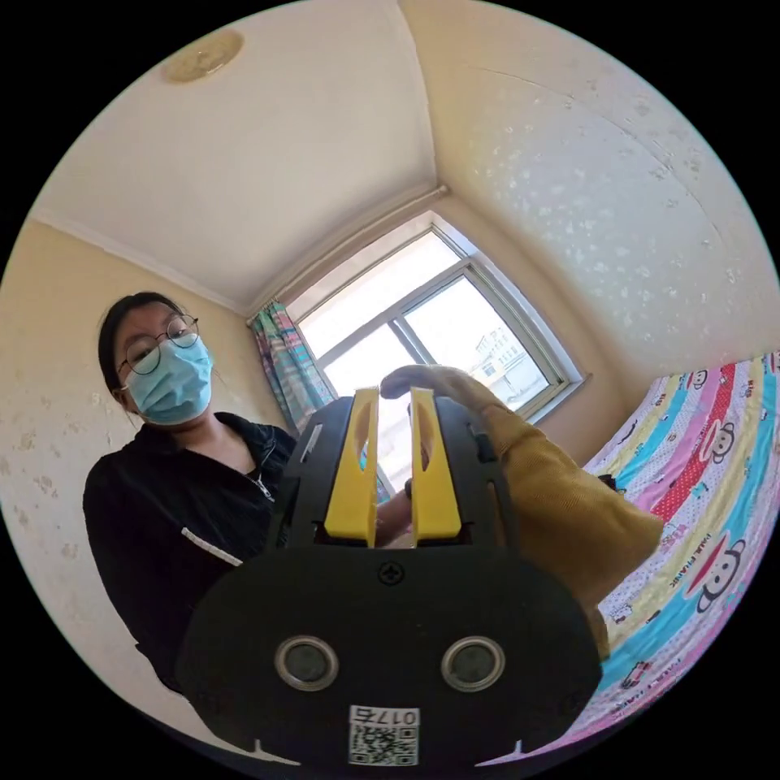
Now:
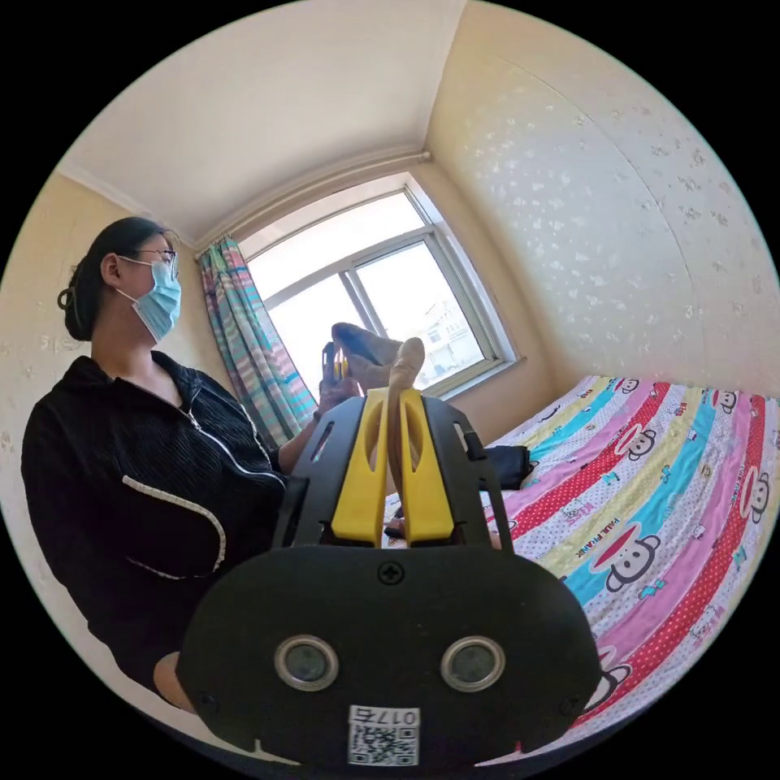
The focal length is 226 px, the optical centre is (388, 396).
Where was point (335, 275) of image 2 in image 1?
[385, 325]
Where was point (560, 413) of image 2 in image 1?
[639, 429]
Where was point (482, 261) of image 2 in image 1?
[525, 282]
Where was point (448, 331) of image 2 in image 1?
[501, 362]
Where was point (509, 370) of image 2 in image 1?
[577, 391]
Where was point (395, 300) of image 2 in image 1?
[447, 340]
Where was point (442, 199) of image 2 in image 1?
[471, 229]
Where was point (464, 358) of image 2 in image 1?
[523, 387]
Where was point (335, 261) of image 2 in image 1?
[382, 311]
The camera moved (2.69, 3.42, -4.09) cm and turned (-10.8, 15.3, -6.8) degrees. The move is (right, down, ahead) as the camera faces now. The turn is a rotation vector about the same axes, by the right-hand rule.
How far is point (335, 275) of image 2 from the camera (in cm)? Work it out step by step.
Match in image 1: (385, 325)
Lens distortion: too large to triangulate
Depth by eye ~ 165.7 cm
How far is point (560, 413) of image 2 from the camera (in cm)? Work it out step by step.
Match in image 1: (639, 429)
Lens distortion: too large to triangulate
Depth by eye ~ 105.8 cm
